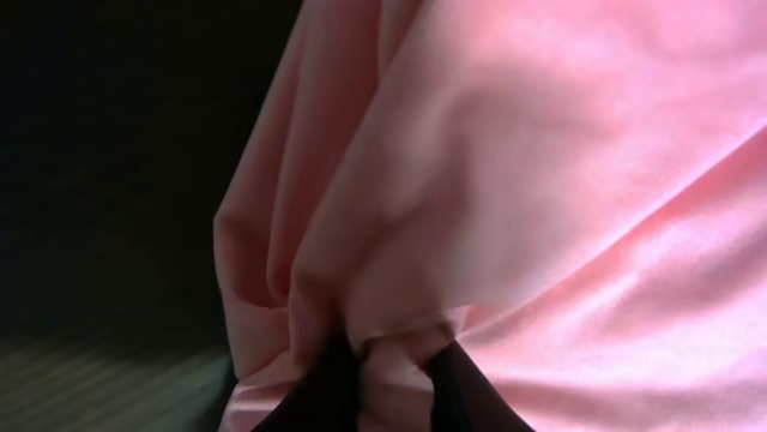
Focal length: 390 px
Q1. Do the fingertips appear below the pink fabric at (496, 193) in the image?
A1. yes

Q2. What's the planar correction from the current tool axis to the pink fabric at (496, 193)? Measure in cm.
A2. right 2.5, then up 4.0

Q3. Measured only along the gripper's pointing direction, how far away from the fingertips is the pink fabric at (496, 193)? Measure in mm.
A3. 7

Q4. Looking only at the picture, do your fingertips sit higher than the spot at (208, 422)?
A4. yes

